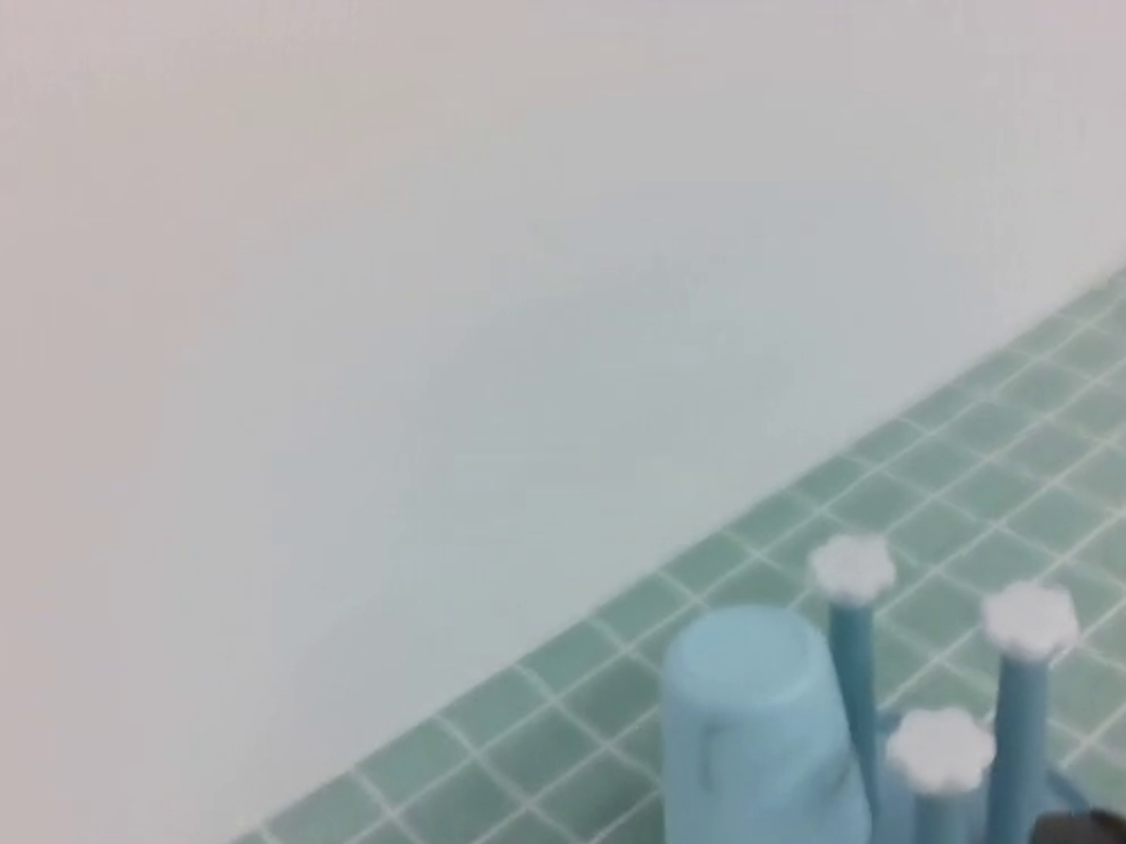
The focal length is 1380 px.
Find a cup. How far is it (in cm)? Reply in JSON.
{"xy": [759, 761], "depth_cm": 46.1}
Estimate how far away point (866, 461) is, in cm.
77.0
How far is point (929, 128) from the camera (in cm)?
69.6
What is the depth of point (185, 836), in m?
0.59
